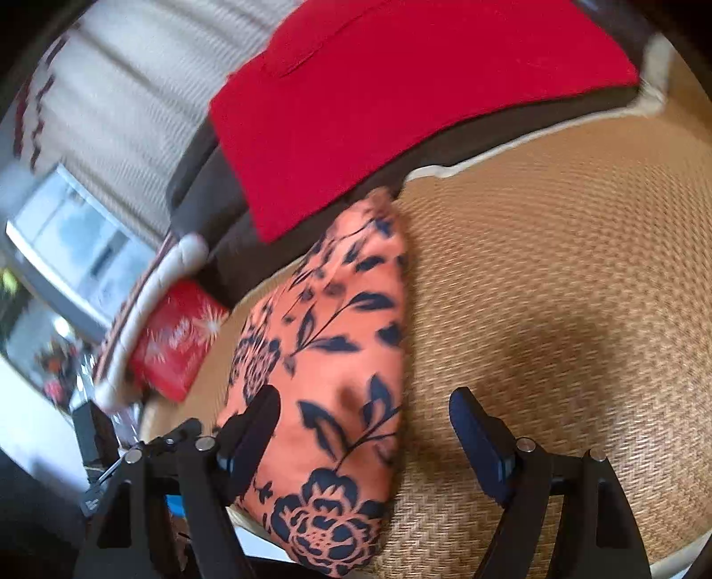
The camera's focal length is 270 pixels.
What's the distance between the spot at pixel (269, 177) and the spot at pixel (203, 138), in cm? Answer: 39.4 cm
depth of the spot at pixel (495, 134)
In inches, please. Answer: 12.9 in
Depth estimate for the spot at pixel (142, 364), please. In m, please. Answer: 0.533 m
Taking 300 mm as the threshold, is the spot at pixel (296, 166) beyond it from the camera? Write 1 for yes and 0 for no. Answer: 1
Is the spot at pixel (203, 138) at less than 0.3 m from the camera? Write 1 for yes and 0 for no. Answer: 0
